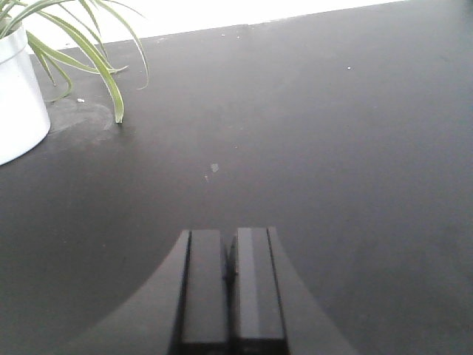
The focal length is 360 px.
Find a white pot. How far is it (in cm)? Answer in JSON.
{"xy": [25, 123], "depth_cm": 43.5}
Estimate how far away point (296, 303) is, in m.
0.082
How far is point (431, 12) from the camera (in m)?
0.658
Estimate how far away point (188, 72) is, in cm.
58.7
